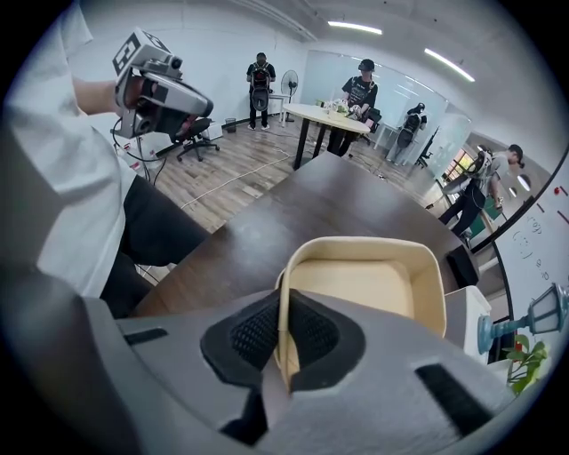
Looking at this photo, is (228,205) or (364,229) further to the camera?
(228,205)

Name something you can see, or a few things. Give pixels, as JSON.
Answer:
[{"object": "thin wall", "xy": [285, 292]}]

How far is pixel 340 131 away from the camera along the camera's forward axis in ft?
4.05

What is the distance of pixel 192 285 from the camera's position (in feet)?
0.51

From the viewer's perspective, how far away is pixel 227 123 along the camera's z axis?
7.820 ft

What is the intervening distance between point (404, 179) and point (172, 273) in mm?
3609

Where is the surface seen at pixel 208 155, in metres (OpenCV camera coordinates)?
(-1.203, -1.068, 1.793)

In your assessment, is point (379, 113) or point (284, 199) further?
point (379, 113)

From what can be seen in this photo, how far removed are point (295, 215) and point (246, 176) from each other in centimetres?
148.8

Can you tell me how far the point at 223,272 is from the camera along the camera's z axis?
6.82 inches

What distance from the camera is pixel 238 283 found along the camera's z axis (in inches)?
6.59

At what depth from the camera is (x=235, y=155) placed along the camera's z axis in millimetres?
1839

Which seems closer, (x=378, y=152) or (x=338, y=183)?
(x=338, y=183)

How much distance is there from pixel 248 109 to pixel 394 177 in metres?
3.74

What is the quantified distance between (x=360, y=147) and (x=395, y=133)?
1.29 metres

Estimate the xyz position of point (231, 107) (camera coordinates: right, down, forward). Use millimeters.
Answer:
(-1224, -2641, 2350)

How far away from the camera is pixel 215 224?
3.618 ft

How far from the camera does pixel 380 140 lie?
3.04 meters
